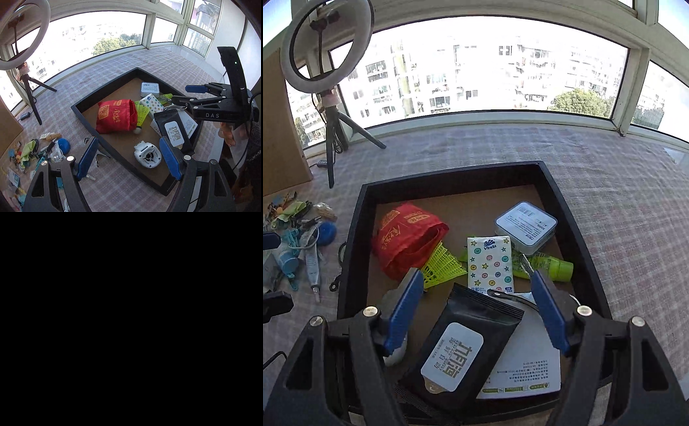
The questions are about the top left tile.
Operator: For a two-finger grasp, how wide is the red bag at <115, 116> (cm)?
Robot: 11.3
